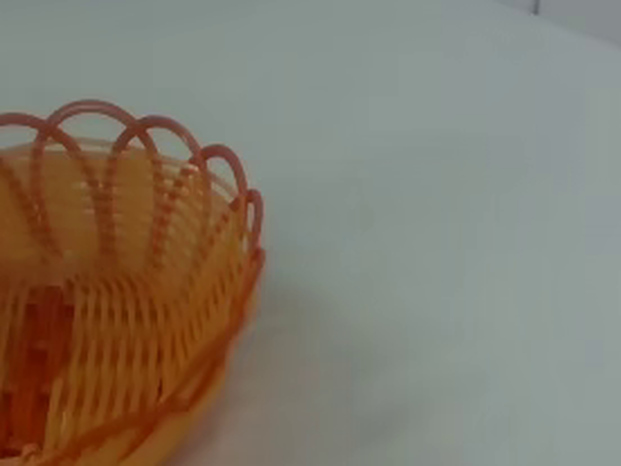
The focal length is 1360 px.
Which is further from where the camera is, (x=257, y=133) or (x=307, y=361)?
(x=257, y=133)

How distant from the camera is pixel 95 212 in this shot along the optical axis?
1.343 feet

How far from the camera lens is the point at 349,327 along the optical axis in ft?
1.344

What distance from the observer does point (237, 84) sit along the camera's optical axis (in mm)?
564

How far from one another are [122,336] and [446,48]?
10.00 inches

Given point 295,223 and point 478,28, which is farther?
point 478,28

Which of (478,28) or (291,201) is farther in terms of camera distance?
(478,28)

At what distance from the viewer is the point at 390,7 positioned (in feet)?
2.051

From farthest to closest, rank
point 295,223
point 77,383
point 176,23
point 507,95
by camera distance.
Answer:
point 176,23 → point 507,95 → point 295,223 → point 77,383

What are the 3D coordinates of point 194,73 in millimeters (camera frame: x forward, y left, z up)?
(577, 49, 68)

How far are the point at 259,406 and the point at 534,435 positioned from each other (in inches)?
2.90

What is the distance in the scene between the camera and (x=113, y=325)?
382 millimetres

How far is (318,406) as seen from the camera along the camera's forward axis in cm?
37.7

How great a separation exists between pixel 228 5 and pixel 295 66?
82mm

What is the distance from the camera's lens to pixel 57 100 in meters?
0.561

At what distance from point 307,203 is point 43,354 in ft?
0.434

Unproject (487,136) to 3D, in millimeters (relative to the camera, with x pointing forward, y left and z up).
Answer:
(511, -64, 35)

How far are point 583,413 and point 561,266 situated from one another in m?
0.073

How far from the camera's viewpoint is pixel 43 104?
0.559m

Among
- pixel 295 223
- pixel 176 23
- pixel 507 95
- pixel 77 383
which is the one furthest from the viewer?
pixel 176 23

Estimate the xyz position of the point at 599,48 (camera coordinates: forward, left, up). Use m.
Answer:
(0.572, -0.115, 0.074)

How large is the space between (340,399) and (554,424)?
0.187 ft

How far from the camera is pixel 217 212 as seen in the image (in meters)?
0.395
